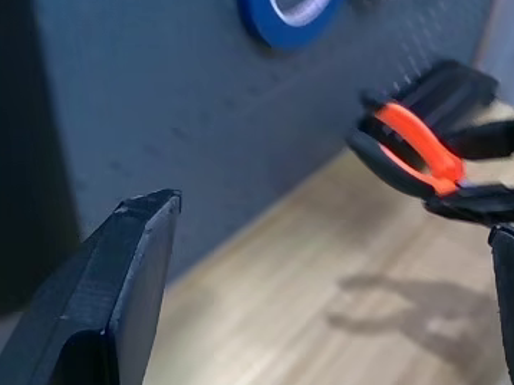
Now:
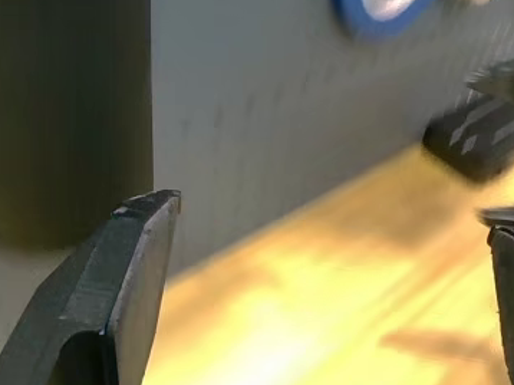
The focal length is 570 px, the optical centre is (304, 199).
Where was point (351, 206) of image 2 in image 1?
[296, 212]
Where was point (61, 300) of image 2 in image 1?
on the gripper
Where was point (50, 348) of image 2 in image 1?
on the gripper
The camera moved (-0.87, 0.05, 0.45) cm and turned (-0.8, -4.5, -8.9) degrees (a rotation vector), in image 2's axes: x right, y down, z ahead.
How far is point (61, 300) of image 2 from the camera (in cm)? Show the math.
Match in image 1: it moves with the camera, so can't triangulate
Depth ≈ 8.2 cm
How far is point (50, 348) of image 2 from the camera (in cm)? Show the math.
Match in image 1: it moves with the camera, so can't triangulate
Depth ≈ 7.4 cm
